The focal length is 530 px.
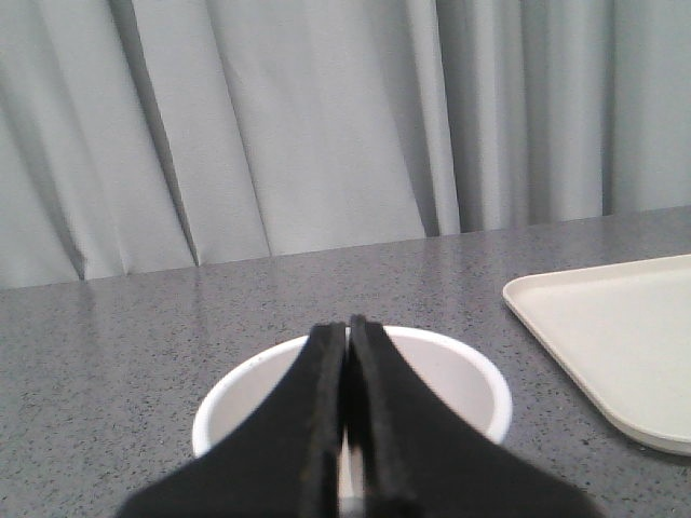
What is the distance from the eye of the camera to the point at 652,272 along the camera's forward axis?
43.5cm

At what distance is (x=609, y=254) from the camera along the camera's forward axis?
506 mm

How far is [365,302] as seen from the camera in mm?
465

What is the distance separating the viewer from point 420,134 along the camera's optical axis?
0.627 m

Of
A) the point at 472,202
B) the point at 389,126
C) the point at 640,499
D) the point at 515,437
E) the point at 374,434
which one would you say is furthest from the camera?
the point at 472,202

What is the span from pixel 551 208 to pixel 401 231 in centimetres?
19.2

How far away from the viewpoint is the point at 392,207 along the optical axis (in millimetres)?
634

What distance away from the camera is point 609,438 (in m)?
0.259

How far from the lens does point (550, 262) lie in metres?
0.504

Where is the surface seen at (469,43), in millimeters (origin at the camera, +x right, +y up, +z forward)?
(141, 220, 613)

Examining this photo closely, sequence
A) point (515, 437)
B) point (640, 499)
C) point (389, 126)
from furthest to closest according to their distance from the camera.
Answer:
1. point (389, 126)
2. point (515, 437)
3. point (640, 499)

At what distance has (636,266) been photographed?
1.430 feet

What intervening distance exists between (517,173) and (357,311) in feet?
1.055

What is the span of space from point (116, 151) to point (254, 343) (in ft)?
1.054

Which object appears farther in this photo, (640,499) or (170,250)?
(170,250)

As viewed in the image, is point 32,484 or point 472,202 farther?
point 472,202

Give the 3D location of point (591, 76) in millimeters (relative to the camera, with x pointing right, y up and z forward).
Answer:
(279, 182, 610)

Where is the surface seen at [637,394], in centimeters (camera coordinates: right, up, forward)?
(15.6, -8.5, 28.6)

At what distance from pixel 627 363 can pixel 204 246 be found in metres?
0.471

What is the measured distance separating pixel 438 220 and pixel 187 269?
310 mm

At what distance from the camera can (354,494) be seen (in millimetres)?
101

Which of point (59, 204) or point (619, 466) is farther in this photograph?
point (59, 204)

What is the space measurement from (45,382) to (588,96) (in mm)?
609
